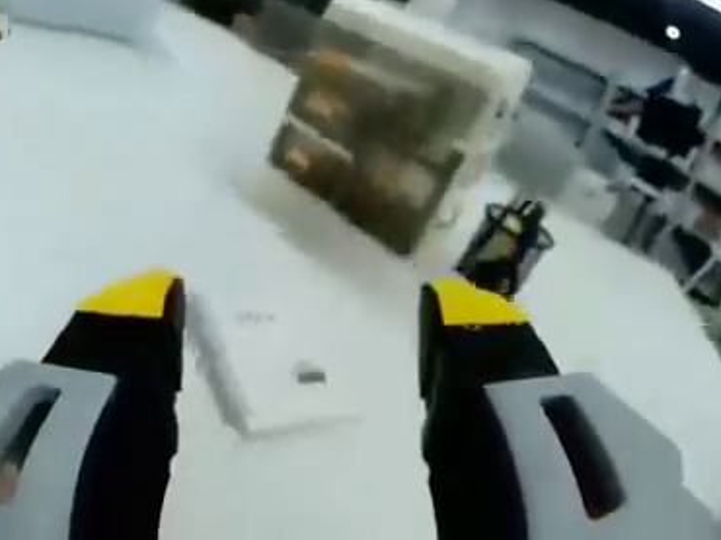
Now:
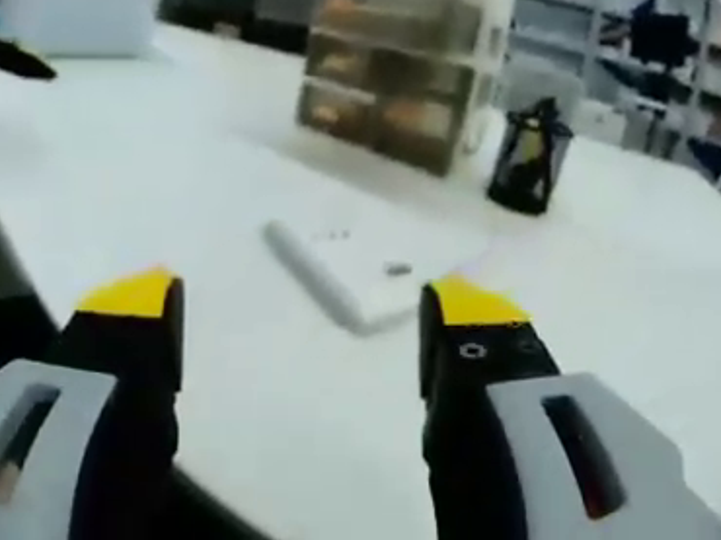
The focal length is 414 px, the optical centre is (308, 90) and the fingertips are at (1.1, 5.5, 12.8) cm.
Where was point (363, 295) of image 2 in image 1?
[260, 400]
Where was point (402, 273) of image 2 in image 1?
[313, 381]
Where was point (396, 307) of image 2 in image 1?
[298, 415]
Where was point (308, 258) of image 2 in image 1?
[216, 339]
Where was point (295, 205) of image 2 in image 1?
[231, 265]
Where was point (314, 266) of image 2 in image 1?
[219, 349]
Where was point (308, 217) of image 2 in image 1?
[238, 285]
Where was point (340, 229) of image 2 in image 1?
[263, 310]
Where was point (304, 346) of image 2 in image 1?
[198, 440]
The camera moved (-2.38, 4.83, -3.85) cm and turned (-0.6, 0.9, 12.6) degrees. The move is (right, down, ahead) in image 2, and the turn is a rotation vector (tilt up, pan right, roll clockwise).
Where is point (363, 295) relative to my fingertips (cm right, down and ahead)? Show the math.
Match in image 1: (260, 400)
Lens distortion: too large to triangulate
Depth ≈ 21.5 cm
Right of the camera ≈ 3.2 cm
Down from the camera ≈ 11.7 cm
From the fingertips = (right, down, depth) − fingertips = (3.2, 11.7, 21.5) − (1.1, 5.5, 12.8) = (2.1, 6.2, 8.7) cm
Between the fingers? no
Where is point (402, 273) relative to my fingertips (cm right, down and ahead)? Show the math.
Match in image 1: (313, 381)
Lens distortion: too large to triangulate
Depth ≈ 24.4 cm
Right of the camera ≈ 6.1 cm
Down from the camera ≈ 11.9 cm
From the fingertips = (right, down, depth) − fingertips = (6.1, 11.9, 24.4) − (1.1, 5.5, 12.8) = (5.0, 6.4, 11.6) cm
Between the fingers? no
